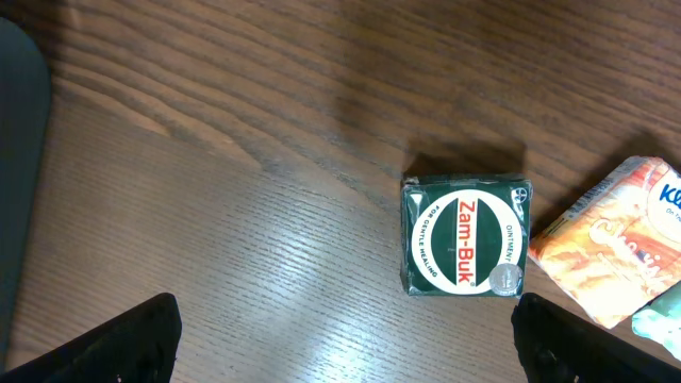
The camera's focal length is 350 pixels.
What's the z-distance of pixel (398, 203) from the camera in cm? No need to be exact. -> 20 centimetres
What's the z-distance of the green Zam-Buk box located at (465, 236) from the camera in cm? No need to be exact. -> 17 centimetres
What's the z-distance of pixel (444, 357) from the camera in cm? No need to be exact. -> 22 centimetres
What's the z-distance of pixel (285, 118) from the camera in cm? No need to be exact. -> 20 centimetres
What's the z-distance of pixel (40, 320) from the camera in cm? No need to be exact. -> 25 centimetres
